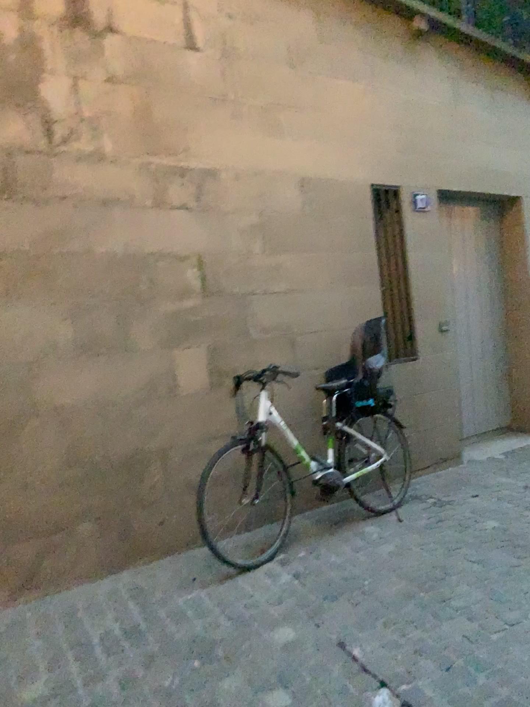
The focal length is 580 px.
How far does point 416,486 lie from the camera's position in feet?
14.5

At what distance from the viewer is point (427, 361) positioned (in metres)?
4.93

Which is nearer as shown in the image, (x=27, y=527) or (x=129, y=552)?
(x=27, y=527)

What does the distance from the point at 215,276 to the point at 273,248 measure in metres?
0.53

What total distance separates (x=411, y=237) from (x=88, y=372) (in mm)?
2970

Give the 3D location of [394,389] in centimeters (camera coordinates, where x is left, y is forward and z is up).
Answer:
(-107, 477, -36)

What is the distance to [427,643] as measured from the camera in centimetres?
240

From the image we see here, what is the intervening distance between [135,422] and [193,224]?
129 centimetres

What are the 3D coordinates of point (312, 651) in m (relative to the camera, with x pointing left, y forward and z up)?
(-0.20, 2.38, -1.25)

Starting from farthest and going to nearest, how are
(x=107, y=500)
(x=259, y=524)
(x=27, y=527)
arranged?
(x=259, y=524), (x=107, y=500), (x=27, y=527)

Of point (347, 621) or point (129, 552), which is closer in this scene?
point (347, 621)

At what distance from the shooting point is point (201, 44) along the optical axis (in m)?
3.80

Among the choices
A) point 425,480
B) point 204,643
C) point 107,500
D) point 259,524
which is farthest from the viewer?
point 425,480

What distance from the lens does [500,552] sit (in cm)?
317

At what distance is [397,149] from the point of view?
4852 millimetres

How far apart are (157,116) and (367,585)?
2928mm

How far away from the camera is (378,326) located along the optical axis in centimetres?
446

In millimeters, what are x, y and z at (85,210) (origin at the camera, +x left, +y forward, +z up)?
(998, 3262, 760)

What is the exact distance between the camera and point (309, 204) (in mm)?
4270

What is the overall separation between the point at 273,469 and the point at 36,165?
92.3 inches

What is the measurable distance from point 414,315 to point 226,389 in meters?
1.95

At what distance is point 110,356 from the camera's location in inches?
130

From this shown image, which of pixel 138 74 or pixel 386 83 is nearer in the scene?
pixel 138 74
